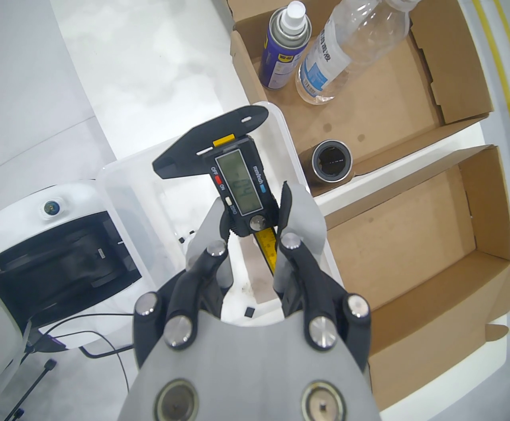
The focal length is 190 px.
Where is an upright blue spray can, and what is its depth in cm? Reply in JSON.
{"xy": [281, 52], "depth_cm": 18.9}
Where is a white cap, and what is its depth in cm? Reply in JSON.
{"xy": [294, 18], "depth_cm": 15.9}
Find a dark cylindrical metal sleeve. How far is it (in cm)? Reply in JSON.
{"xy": [328, 164], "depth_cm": 23.9}
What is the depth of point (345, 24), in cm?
14.7
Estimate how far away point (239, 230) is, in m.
0.125
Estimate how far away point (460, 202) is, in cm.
32.2
